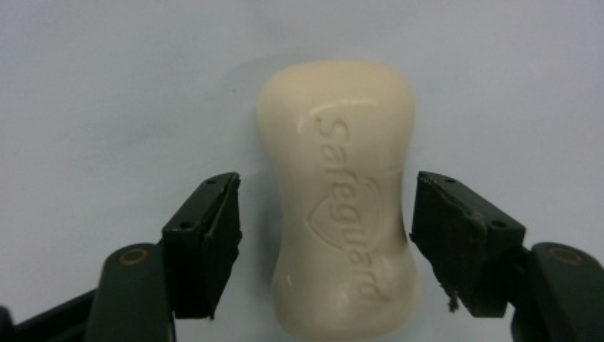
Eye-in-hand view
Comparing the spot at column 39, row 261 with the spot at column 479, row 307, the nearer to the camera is the spot at column 479, row 307.
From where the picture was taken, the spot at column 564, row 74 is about 0.124 meters away.
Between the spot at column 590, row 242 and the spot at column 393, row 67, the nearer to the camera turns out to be the spot at column 393, row 67.
